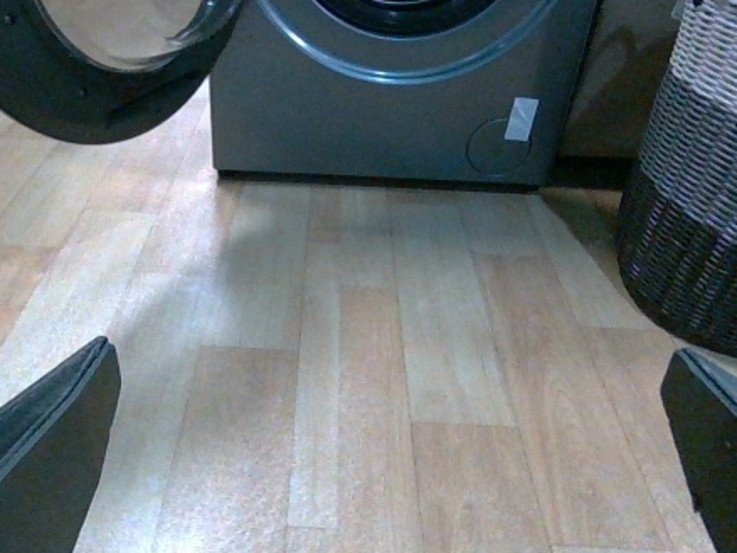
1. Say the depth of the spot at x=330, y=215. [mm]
Approx. 1164 millimetres
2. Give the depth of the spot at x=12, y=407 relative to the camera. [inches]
Approx. 3.1 inches
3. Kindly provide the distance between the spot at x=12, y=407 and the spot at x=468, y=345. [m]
Approx. 0.874 metres
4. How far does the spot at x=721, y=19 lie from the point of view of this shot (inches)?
Approx. 31.9 inches
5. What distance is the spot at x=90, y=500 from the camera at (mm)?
Approx. 92 millimetres
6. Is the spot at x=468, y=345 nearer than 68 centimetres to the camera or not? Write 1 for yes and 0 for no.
0
